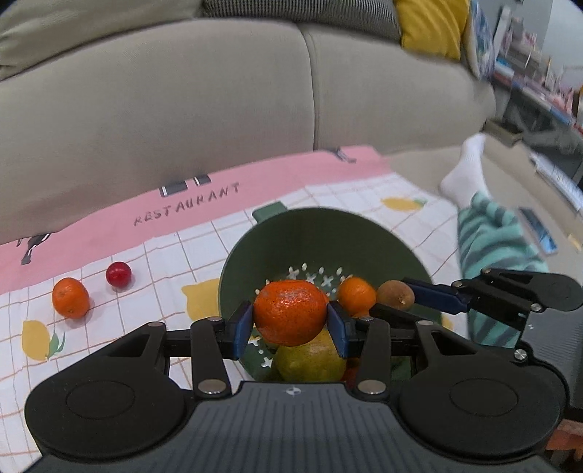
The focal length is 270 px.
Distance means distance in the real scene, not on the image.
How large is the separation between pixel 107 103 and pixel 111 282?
10.63 inches

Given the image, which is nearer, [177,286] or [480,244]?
[177,286]

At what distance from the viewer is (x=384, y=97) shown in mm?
540

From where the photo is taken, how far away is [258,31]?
14.81 inches

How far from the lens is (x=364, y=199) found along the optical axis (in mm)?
432

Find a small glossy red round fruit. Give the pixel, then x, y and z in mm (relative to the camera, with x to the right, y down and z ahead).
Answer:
(118, 274), at (-193, 35, 257)

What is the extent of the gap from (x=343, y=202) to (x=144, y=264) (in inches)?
11.63

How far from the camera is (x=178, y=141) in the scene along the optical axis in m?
0.385

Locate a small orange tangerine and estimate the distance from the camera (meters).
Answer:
(70, 297), 0.208 meters

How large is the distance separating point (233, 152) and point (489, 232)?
422 millimetres

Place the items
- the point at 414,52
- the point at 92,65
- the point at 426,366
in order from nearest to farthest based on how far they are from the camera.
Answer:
1. the point at 426,366
2. the point at 92,65
3. the point at 414,52

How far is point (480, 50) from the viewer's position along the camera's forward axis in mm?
588

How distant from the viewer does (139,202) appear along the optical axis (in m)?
0.366

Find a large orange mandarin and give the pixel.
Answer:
(290, 313)

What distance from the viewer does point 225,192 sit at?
39.3 centimetres

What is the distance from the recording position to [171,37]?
1.024ft

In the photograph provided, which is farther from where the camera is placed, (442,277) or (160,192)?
(160,192)

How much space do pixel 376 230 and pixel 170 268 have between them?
233mm

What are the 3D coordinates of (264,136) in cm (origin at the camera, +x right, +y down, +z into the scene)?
(-5.0, -19.0, 45.6)

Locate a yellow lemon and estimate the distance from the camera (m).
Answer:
(310, 360), 0.191 m

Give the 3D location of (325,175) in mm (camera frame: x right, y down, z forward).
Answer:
(55, -113, 448)

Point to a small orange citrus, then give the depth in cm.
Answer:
(356, 295), 26.2 cm
